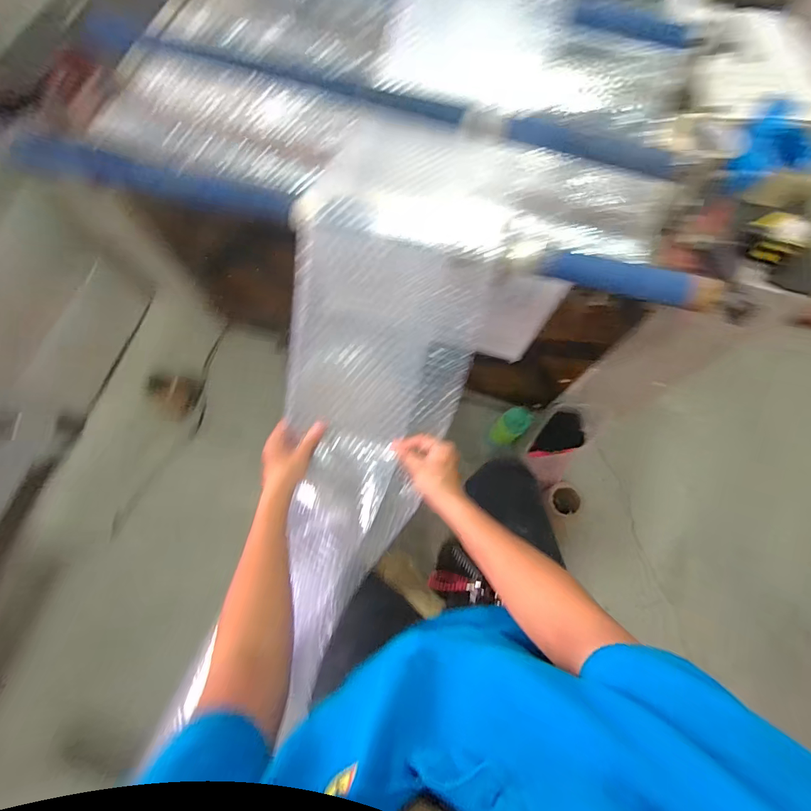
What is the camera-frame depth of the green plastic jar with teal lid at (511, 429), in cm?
110.9
